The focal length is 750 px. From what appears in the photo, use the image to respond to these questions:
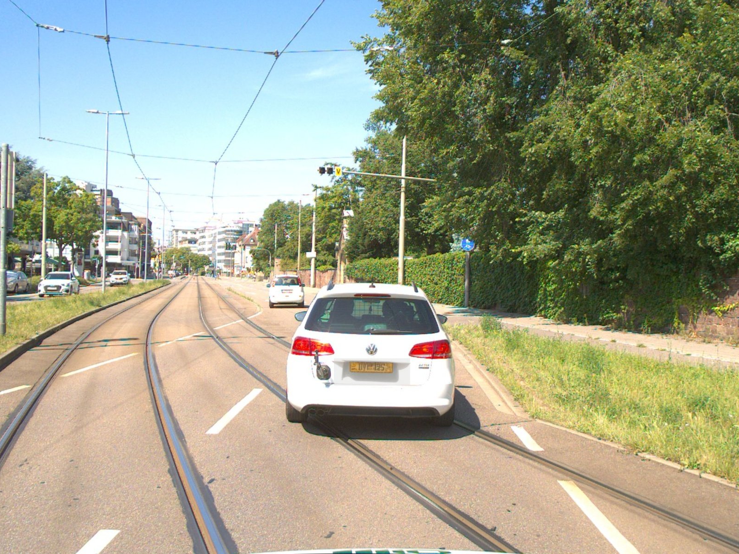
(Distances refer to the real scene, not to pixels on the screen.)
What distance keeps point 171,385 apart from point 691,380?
7.19 meters

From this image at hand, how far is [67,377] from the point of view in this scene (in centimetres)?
1122

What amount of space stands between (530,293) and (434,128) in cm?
721

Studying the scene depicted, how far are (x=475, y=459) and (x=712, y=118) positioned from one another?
48.1 feet

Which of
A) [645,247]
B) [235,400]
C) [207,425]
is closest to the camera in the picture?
[207,425]

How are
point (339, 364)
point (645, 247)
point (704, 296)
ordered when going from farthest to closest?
point (645, 247) > point (704, 296) > point (339, 364)

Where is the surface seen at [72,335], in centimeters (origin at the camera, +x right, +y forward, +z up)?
(-729, 1811, -136)

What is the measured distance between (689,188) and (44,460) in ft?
53.5

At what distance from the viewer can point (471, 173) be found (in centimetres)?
2656

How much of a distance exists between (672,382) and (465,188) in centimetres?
1618

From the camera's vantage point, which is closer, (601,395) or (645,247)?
(601,395)

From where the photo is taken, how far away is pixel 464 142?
24.7 metres

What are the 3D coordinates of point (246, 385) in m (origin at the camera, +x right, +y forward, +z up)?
(-1.79, 10.83, -1.50)

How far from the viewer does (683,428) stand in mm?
7270

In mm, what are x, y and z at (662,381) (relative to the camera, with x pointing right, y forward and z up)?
(3998, 10288, -1362)

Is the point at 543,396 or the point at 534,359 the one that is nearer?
the point at 543,396

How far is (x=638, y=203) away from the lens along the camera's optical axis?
18819 mm

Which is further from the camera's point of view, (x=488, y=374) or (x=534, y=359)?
(x=534, y=359)

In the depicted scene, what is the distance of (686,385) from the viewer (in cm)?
1020

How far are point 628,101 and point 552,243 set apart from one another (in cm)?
529

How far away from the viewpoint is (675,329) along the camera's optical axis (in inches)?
764

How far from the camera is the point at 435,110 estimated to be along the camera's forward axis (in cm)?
2427

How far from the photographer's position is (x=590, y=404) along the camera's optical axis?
29.0 feet
